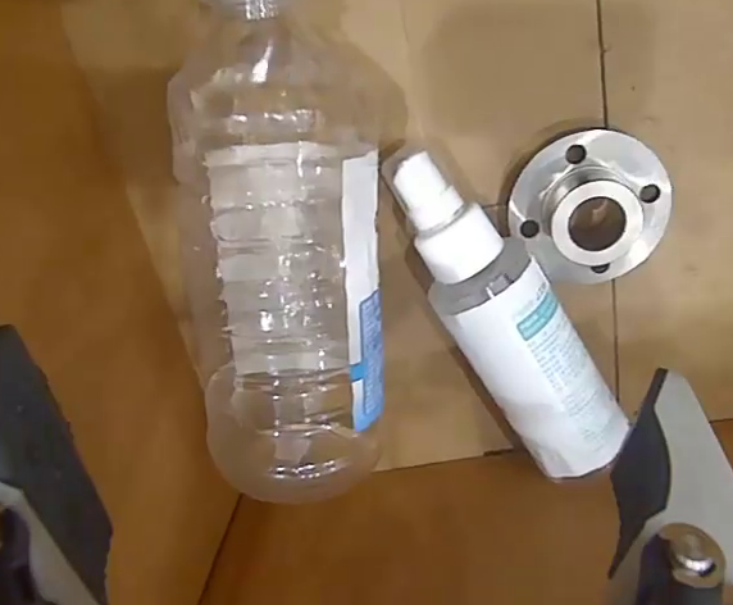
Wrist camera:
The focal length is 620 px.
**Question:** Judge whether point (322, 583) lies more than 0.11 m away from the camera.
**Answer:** yes

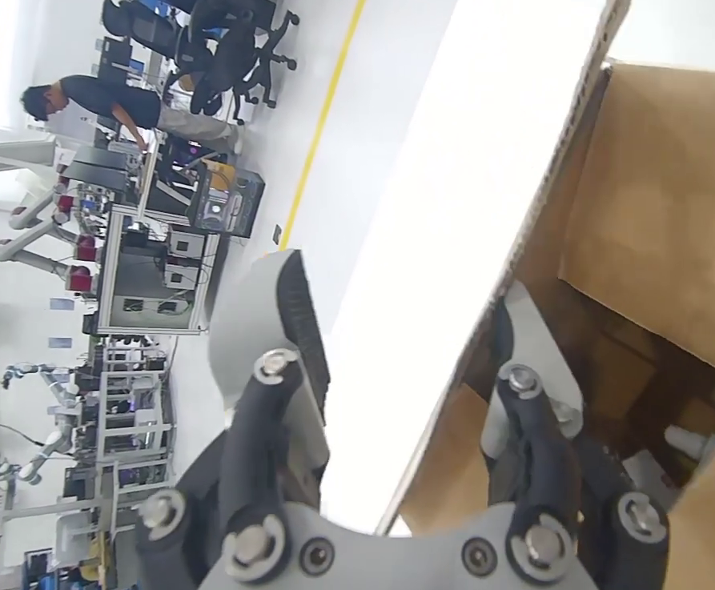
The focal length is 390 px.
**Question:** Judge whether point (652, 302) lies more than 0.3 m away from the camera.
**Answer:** no

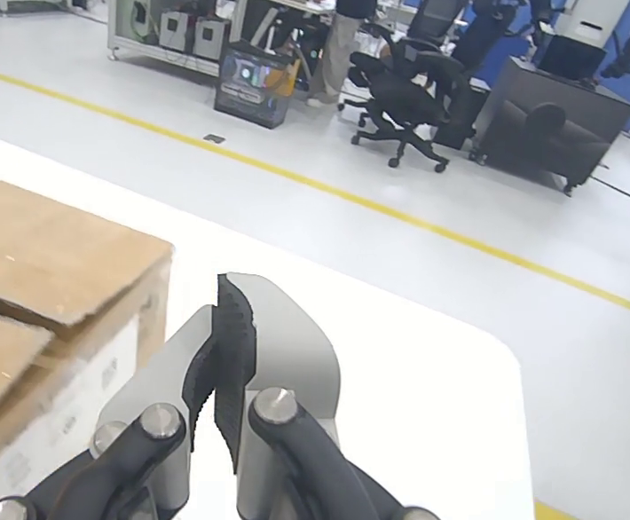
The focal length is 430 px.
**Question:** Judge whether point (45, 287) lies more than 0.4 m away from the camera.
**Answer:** no

